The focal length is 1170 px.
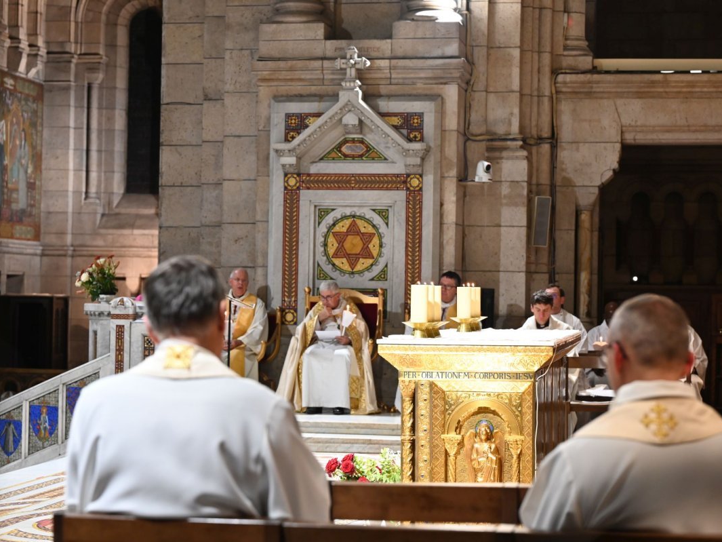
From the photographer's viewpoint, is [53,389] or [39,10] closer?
[53,389]

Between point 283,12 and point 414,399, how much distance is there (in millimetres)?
6857

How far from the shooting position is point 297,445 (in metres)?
2.57

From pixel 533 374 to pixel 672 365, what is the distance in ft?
9.50

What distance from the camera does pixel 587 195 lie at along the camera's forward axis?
39.9 ft

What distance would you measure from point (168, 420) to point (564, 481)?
0.85 metres

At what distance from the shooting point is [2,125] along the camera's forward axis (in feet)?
52.7

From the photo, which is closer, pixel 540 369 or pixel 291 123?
pixel 540 369

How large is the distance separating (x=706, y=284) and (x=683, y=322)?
492 inches

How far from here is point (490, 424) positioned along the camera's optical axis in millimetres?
5425

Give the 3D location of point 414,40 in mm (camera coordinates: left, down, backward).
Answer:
(-514, -2212, -11273)

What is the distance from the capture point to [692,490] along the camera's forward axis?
7.89 ft

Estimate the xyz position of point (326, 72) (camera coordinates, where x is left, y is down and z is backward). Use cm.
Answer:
(34, -193, -1139)

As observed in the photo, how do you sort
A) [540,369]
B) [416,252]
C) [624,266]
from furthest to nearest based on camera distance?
1. [624,266]
2. [416,252]
3. [540,369]

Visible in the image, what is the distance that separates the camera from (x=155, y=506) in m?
2.51

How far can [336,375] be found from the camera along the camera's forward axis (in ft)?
34.4

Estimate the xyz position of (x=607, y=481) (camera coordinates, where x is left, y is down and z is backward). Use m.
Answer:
(-0.50, 0.43, -2.40)

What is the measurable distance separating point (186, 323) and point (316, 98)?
8983 millimetres

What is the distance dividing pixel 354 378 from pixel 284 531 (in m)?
8.18

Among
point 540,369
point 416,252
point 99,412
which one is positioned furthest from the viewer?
point 416,252

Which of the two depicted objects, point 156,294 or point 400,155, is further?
point 400,155

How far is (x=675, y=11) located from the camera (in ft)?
49.7

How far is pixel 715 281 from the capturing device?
14520mm
